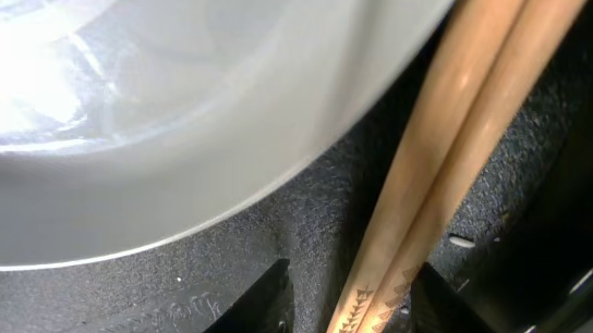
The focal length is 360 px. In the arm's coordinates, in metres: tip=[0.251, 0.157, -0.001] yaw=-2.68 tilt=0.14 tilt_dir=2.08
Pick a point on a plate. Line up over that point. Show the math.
Plate: at (197, 64)
Going straight down, the gripper lands at: (344, 278)
Error right in the picture ≈ -0.029 m
Error up in the picture ≈ 0.057 m
Picture right, in the arm's axes = (cos(yaw), sin(yaw)) = (cos(-2.68), sin(-2.68)) = (-0.895, -0.445)
Picture up, in the arm's axes = (-sin(yaw), cos(yaw)) = (0.445, -0.895)
Move = error right · picture right + error up · picture up = -0.029 · (-0.895, -0.445) + 0.057 · (0.445, -0.895) = (0.051, -0.038) m
Goal = tip + move = (0.251, 0.157) + (0.051, -0.038) = (0.302, 0.119) m
Distance to move = √(0.051² + (-0.038)²) = 0.064 m
Lined up to begin with (within 0.02 m)? 0.064 ≥ 0.02, so no
